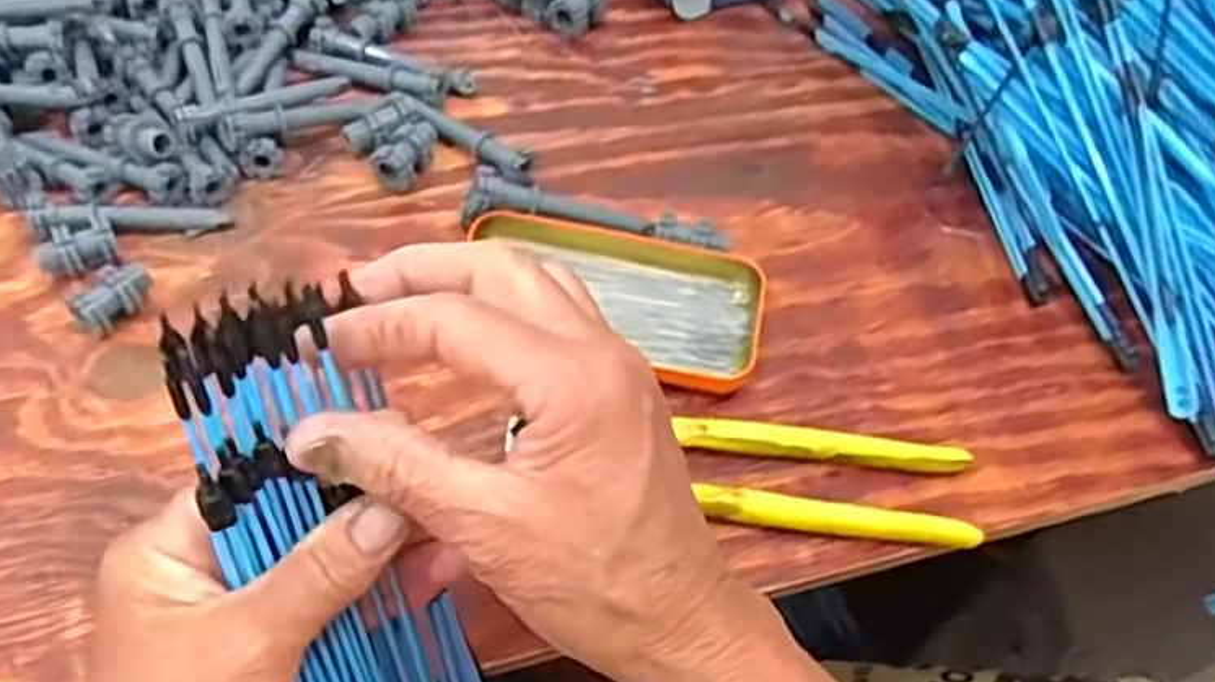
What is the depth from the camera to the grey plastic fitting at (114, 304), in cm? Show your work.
Opposite edges: (75, 321), (148, 274)
Actual size across the line of sight: about 4.0 cm
Size in the image = sqrt((148 - 75)^2 + (321 - 274)^2) = 87 px
Focal length: about 1030 px
Depth = focal length * actual size / size in the image = 1030 * 4.0 / 87 = 47.4 cm
